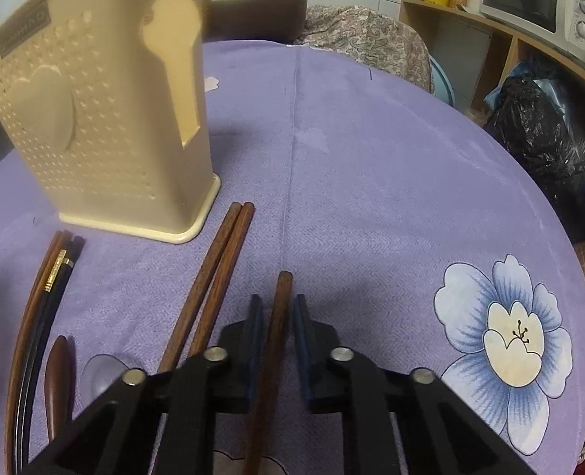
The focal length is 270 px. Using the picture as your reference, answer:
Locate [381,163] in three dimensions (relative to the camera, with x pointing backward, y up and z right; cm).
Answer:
(-20.3, 5.9, 7.2)

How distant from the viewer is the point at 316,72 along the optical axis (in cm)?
32.1

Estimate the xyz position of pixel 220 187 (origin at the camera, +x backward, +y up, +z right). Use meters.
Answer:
(-0.178, 0.034, -0.050)

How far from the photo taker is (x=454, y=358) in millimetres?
113

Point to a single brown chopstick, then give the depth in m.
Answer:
[282, 298], 0.129 m

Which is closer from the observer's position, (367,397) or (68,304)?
(367,397)

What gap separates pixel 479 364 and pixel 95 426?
0.556 feet

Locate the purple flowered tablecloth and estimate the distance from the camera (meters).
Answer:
(364, 163), 0.202 meters

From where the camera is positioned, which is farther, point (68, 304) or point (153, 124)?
point (68, 304)

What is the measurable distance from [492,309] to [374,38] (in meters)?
0.666

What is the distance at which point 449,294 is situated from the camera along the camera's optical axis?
0.136m

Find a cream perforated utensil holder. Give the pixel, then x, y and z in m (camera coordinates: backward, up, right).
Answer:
(103, 128), at (-0.087, 0.047, -0.081)

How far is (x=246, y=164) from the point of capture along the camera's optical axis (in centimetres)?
19.5

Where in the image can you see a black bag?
(548, 137)

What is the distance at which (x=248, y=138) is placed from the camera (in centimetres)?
21.6

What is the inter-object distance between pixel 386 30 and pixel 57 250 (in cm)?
76.5

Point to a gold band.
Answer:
[53, 276]

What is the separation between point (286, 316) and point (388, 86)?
0.342 m

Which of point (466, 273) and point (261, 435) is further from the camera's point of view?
point (466, 273)

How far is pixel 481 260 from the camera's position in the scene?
150 millimetres

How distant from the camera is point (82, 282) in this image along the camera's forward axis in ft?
0.416

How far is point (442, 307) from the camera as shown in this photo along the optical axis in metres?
0.131
